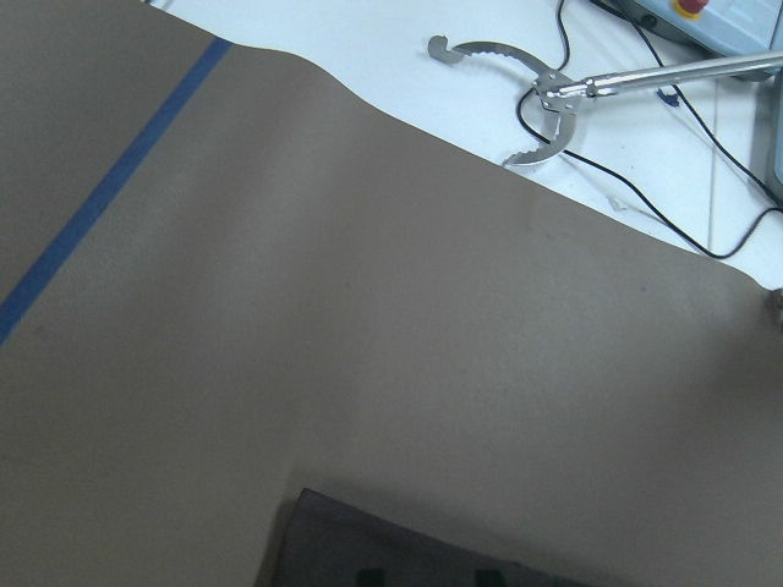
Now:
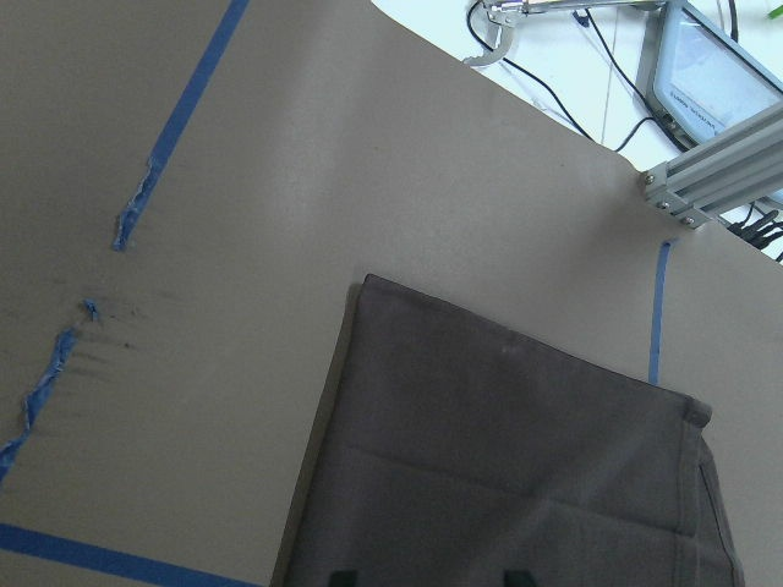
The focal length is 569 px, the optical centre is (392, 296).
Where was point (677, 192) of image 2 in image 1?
out of view
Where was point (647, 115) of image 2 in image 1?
[771, 205]
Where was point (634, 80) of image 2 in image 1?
[747, 163]
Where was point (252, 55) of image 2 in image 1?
[175, 171]
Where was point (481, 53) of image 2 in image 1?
[534, 147]
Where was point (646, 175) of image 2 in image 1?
[779, 295]
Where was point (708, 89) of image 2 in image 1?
out of view
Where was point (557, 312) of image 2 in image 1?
[644, 529]
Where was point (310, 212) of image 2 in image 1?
[228, 386]
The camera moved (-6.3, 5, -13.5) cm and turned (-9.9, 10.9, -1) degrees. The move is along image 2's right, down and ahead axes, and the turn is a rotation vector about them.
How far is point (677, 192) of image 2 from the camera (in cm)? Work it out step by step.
Match in image 1: out of view, so can't triangulate
Depth ≈ 49.4 cm
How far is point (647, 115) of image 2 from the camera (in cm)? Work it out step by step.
Match in image 1: (771, 205)
Lens distortion: small
Without the rotation = (771, 205) rotated by (9.9, -10.9, 1) degrees = (644, 120)
Disparity in y = 120 - 115 = 5 px, too small to triangulate
Depth ≈ 72.6 cm
